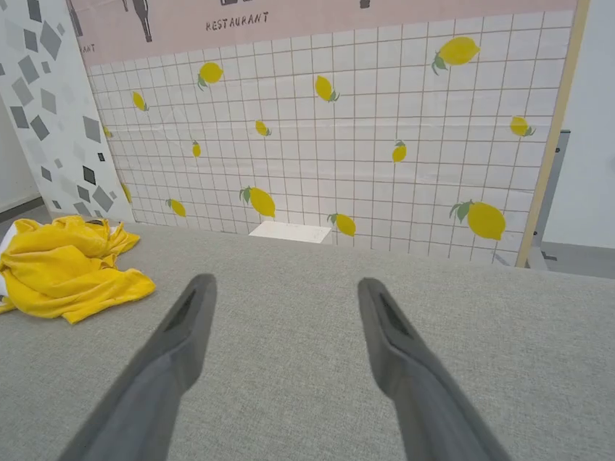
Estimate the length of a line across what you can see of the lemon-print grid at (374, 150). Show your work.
Real span ≈ 120.3 cm
Opposite edges: (120, 174), (546, 135)
Span in pixels = √((546 − 120)² + (174 − 135)²) = 428 px
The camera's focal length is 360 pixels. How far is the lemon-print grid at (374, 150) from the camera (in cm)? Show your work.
Depth = focal length × real span ÷ span in pixels = 360 × 120.3 ÷ 428 = 101.2 cm
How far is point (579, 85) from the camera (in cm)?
75.4
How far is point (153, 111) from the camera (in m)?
1.07
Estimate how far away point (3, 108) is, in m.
1.67
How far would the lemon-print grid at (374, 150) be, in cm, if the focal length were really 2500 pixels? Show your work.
Depth = focal length × real span ÷ span in pixels = 2500 × 120.3 ÷ 428 = 702.7 cm
